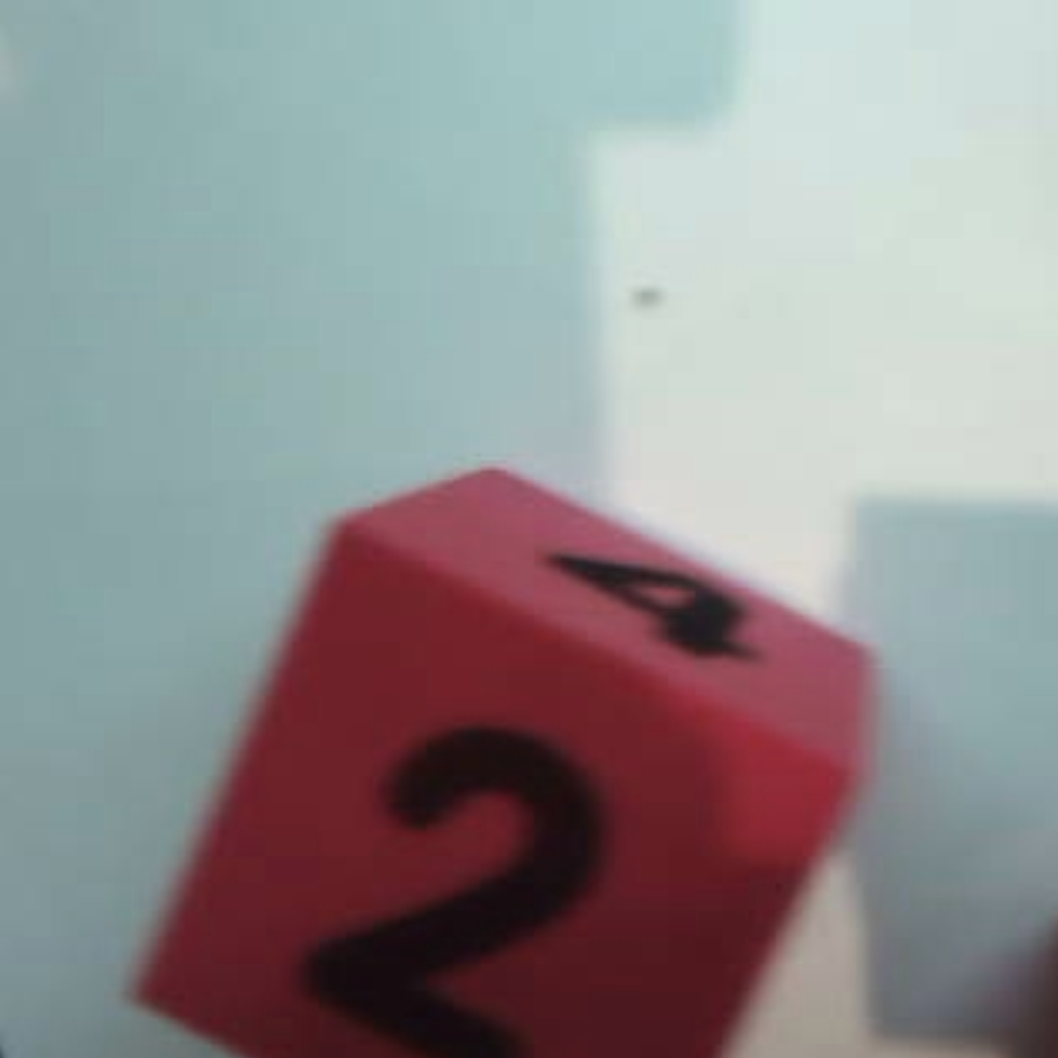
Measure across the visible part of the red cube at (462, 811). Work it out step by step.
Actual size ≈ 5.0 cm
Opposite edges: (257, 711), (766, 961)
Apparent size = √((766 − 257)² + (961 − 711)²) = 567 px
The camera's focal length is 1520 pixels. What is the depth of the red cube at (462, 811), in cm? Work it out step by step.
Depth = focal length × actual size ÷ apparent size = 1520 × 5.0 ÷ 567 = 13.4 cm
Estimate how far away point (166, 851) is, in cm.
19.2
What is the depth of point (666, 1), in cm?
17.4
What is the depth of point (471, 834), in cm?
13.4
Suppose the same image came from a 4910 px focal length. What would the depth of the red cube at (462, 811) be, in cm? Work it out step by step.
Depth = focal length × actual size ÷ apparent size = 4910 × 5.0 ÷ 567 = 43.3 cm
